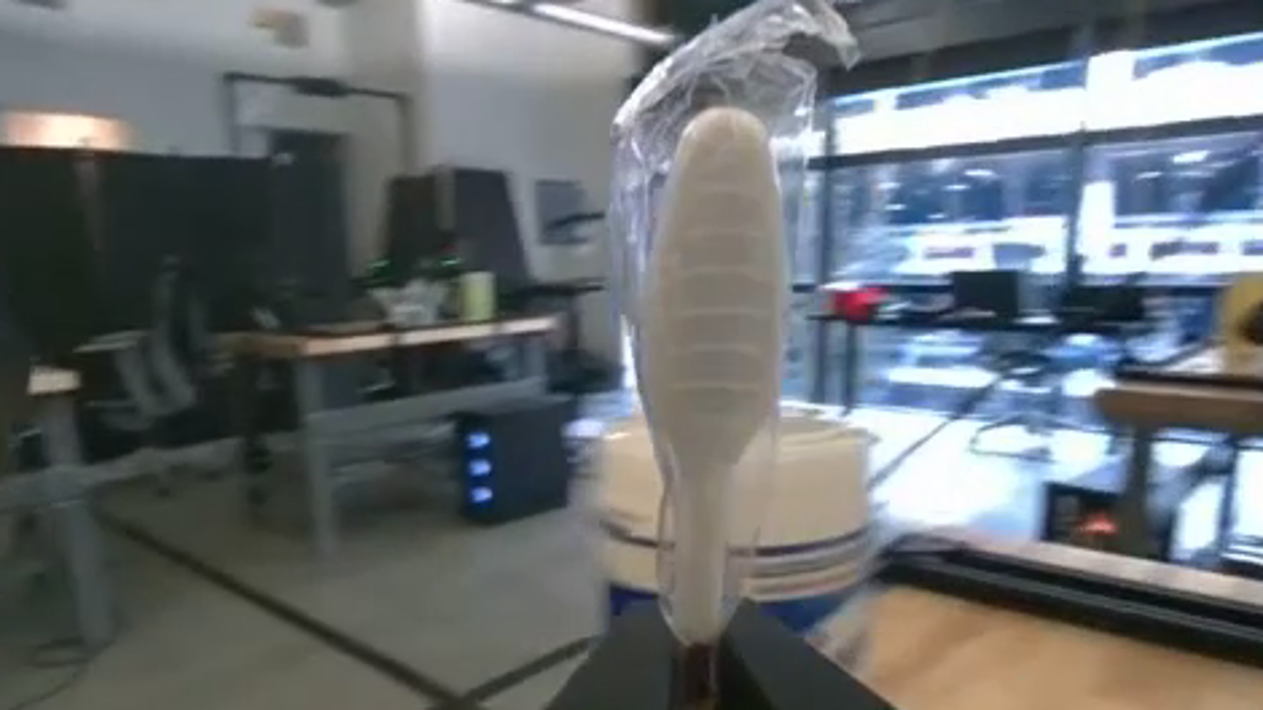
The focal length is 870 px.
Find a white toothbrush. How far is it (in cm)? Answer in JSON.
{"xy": [713, 297], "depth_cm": 9.0}
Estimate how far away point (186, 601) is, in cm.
318.9
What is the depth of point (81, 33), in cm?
388.2
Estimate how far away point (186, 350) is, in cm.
423.6
